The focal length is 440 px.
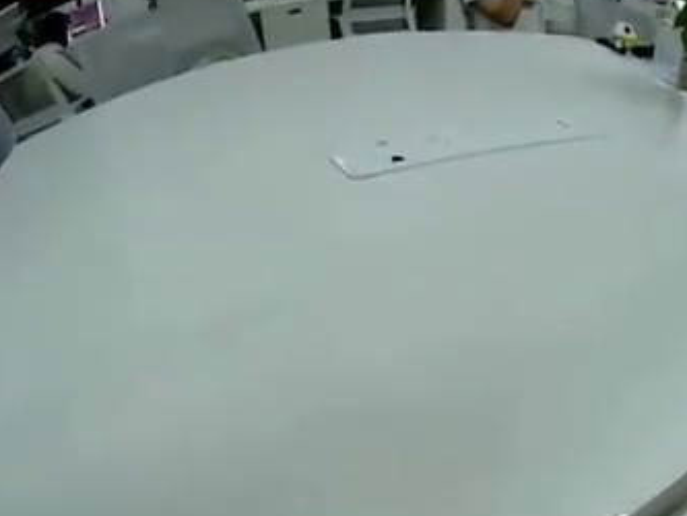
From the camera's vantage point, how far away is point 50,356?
0.22 metres

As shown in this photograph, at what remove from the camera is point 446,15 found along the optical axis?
8.555 ft

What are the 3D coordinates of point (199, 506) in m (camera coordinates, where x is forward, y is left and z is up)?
(0.146, 0.060, -0.095)

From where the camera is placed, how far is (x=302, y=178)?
1.122ft

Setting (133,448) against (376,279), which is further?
(376,279)

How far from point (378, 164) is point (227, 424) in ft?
0.79

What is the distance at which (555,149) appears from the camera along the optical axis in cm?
36.9

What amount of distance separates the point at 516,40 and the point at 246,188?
2.705ft

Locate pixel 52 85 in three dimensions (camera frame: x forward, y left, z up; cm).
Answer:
(179.8, 151.1, 99.0)

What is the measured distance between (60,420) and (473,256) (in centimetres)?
24.9

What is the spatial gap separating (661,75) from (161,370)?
0.97 metres

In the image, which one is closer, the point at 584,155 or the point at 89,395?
the point at 89,395

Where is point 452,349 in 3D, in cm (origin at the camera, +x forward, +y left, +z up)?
(19.7, -5.1, -4.2)

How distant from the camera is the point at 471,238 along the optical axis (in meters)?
0.26

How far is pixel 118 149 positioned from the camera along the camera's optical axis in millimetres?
480

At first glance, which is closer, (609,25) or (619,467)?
(619,467)

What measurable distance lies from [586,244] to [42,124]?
2.51m

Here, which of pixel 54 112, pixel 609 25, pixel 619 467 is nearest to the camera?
pixel 619 467

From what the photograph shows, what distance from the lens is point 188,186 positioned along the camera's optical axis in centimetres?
35.8

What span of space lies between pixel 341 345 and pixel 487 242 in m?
0.12

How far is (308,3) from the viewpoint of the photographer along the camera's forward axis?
2.38 metres

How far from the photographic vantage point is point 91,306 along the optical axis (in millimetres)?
251

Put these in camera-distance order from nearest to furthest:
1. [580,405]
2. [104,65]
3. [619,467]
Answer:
[619,467] → [580,405] → [104,65]
